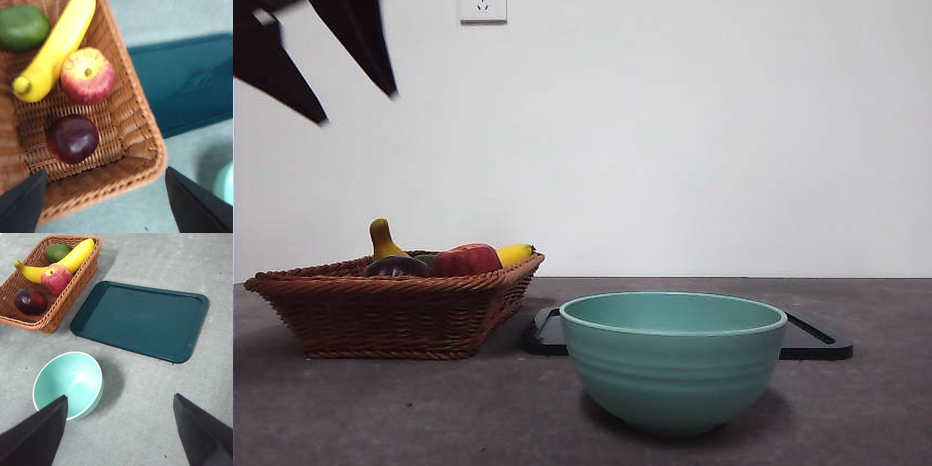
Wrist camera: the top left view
Hey, how wide's the plum at (x=71, y=139)?
=> Approx. 57 mm
Range to the wicker basket at (x=143, y=125)?
=> Approx. 288 mm
The yellow banana at (x=55, y=47) vs the plum at (x=71, y=139), which is nearer the lens?
=> The plum
Tell me the distance between the camera and the green avocado at (x=17, y=27).
=> Approx. 289 mm
Tell me the distance between the camera and the red apple at (x=87, y=75).
=> Approx. 272 mm
